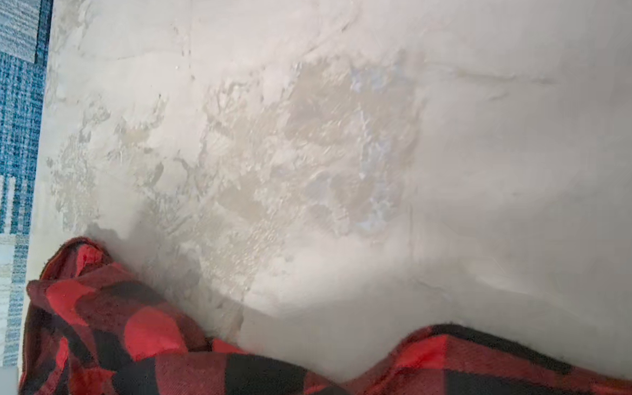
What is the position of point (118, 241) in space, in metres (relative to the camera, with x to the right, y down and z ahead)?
(-0.163, 0.034, 0.282)

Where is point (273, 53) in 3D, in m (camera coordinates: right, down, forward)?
(-0.025, -0.075, 0.213)

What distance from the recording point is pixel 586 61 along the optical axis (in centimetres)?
13.7

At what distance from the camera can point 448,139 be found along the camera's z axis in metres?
0.156

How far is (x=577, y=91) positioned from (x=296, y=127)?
0.116 m

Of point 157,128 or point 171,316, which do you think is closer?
point 171,316

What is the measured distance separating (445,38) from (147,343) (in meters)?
0.212

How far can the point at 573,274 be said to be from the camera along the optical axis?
0.130m

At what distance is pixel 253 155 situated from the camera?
0.697ft

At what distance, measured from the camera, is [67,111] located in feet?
1.166

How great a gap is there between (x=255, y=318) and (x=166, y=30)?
21.0cm

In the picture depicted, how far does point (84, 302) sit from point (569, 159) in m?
0.272

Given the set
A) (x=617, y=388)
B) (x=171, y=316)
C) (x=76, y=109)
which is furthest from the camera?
(x=76, y=109)

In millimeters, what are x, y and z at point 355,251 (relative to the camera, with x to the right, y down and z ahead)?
(17, 24, 172)

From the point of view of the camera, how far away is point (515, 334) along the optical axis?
135 mm

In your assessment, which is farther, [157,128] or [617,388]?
[157,128]

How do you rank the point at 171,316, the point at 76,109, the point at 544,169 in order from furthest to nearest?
the point at 76,109 → the point at 171,316 → the point at 544,169

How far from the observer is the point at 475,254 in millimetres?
146

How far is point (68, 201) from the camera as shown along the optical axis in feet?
1.110

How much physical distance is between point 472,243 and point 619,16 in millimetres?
81

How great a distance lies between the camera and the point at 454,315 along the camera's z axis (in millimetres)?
147

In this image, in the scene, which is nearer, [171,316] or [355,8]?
[355,8]

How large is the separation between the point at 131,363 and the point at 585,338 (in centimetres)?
22.0
